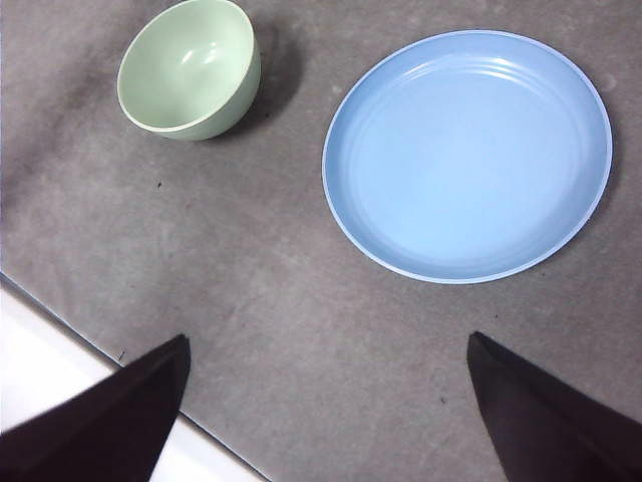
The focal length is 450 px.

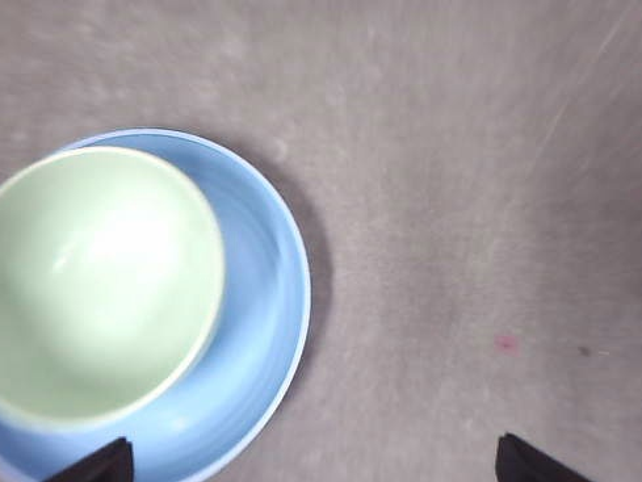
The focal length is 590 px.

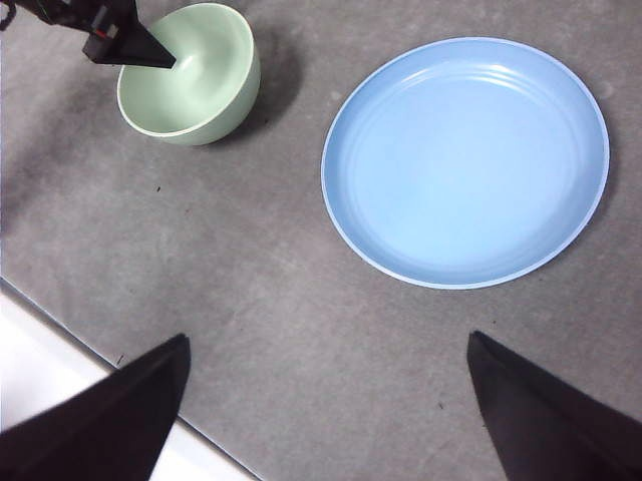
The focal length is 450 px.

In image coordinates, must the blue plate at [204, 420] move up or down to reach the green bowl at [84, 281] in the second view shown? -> up
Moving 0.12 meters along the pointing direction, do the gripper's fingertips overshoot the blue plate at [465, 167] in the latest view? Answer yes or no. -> no
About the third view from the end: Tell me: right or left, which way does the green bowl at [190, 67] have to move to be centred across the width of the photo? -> right
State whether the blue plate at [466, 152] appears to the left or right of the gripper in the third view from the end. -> right
